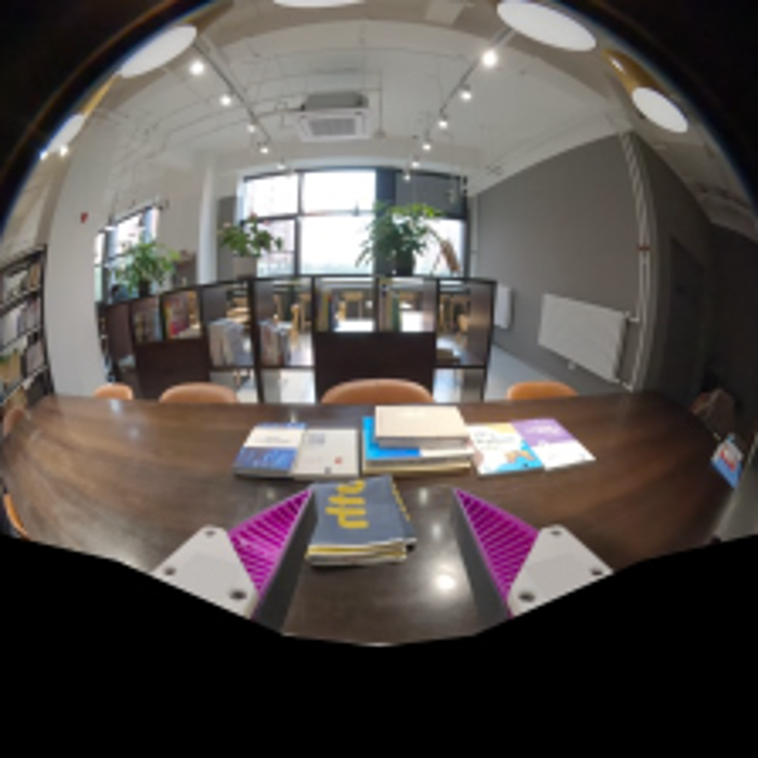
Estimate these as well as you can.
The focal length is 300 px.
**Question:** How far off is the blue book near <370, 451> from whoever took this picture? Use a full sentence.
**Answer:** The range from the camera to the blue book near <370, 451> is 26.5 in.

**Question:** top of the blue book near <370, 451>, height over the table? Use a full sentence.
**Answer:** The top of the blue book near <370, 451> is 2.1 in above the table.

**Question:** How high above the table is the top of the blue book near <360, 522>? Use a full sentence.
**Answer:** The top of the blue book near <360, 522> is 1.8 in above the table.

